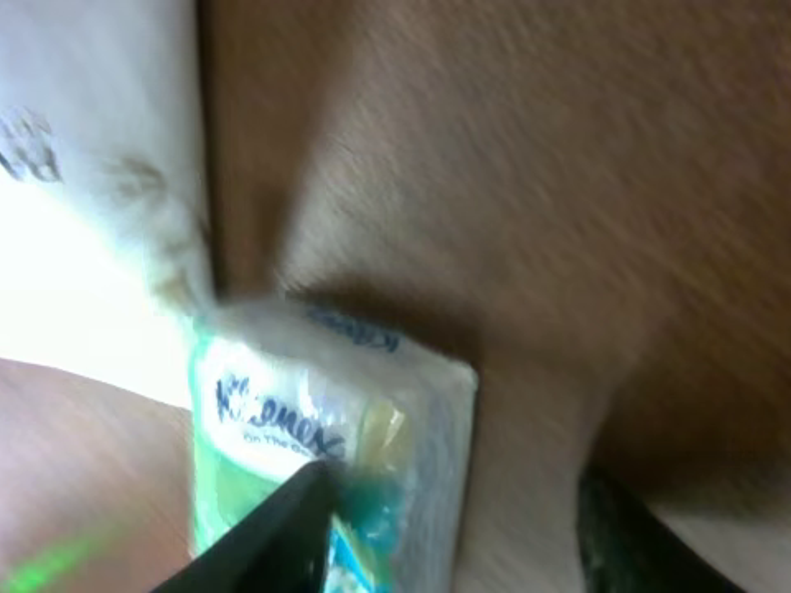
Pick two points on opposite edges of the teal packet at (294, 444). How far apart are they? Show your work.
Actual size ≈ 5.1 cm
Edge pixels: (194, 430), (464, 469)
Apparent size = √((464 − 194)² + (469 − 430)²) = 273 px
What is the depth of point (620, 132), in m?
0.076
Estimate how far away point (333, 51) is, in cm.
9.5
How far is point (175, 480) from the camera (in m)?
0.163
